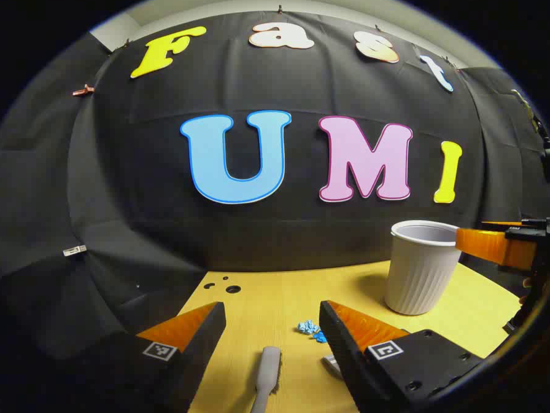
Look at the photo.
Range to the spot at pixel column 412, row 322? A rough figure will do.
About 35 centimeters
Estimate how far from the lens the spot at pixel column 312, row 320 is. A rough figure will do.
About 45 centimeters
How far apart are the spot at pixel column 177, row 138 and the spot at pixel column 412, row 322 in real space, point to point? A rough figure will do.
About 94 centimeters
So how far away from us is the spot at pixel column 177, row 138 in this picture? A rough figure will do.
About 53 centimeters
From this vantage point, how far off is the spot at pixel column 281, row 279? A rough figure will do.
About 69 centimeters
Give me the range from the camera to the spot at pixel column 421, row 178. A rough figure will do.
About 61 centimeters
